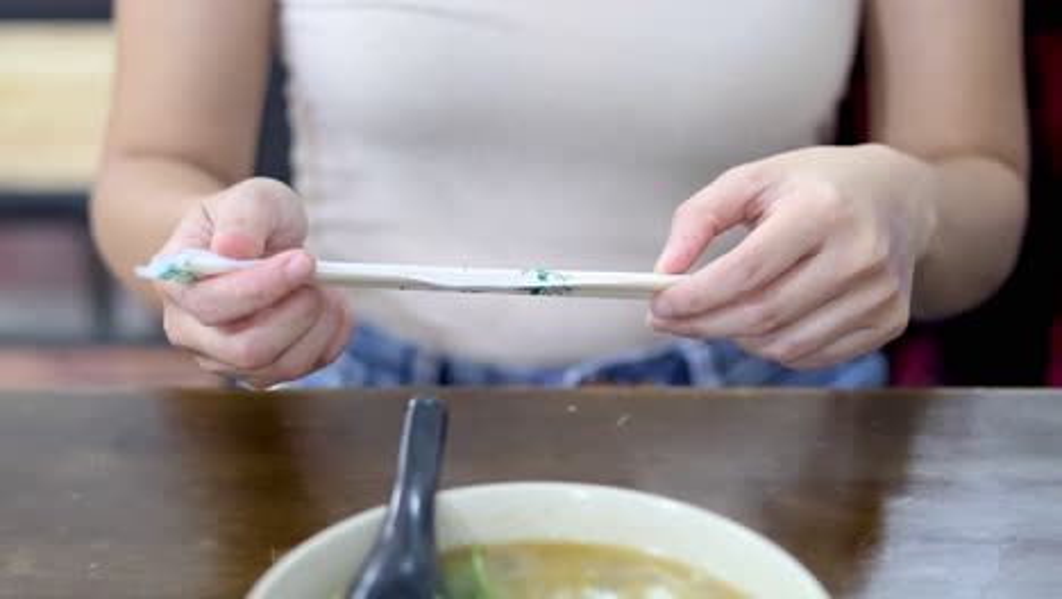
Input: So which is further, pixel (139, 166) or the chopsticks?
Output: pixel (139, 166)
Input: If you measured straight from the chopsticks at (432, 277) to pixel (509, 146) with a ruler, what would you get?
Output: around 12.2 inches
Input: What's the distance to pixel (509, 146) from the camera position?
Output: around 45.4 inches
